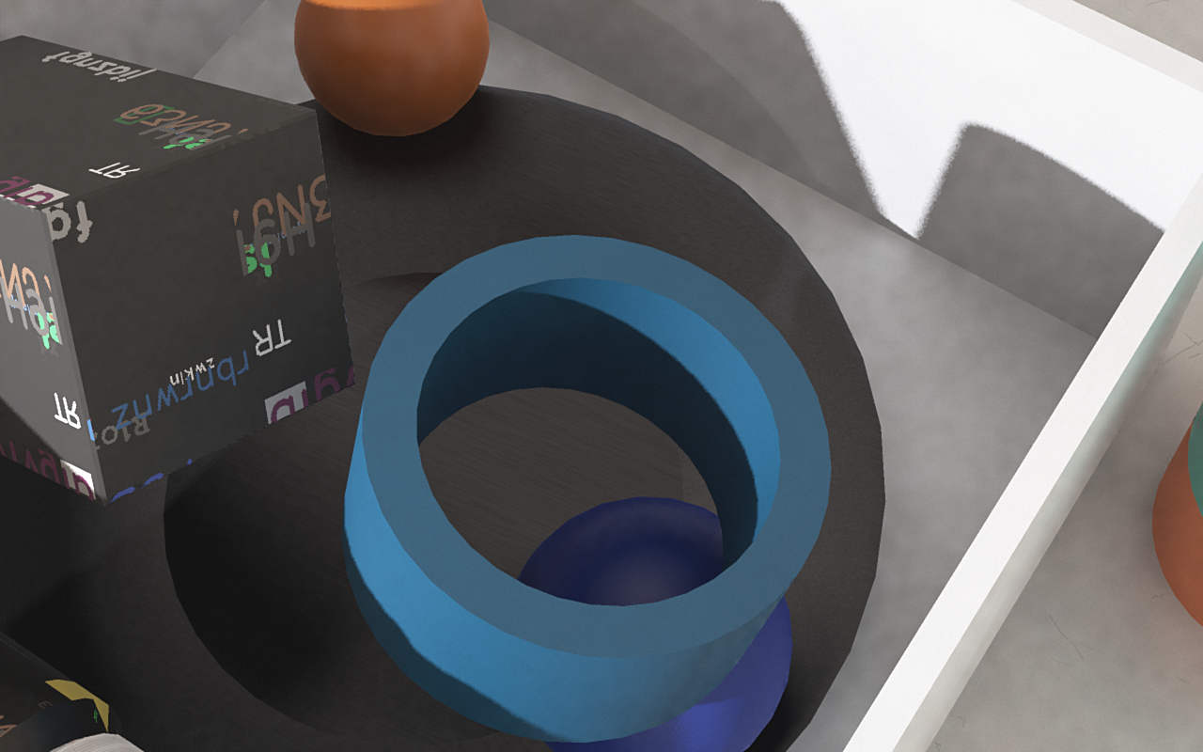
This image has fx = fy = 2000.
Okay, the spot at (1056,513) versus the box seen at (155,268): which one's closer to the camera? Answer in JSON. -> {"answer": "box seen at (155,268)"}
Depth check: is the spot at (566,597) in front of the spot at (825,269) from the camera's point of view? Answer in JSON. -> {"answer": true}
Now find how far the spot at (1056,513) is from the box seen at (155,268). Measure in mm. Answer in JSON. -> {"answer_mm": 224}
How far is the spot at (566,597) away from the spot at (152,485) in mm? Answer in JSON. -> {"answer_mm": 147}
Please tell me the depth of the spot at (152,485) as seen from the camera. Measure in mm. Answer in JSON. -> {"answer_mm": 543}
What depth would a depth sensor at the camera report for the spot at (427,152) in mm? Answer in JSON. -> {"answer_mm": 580}
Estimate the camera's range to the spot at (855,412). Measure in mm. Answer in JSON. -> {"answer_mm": 531}
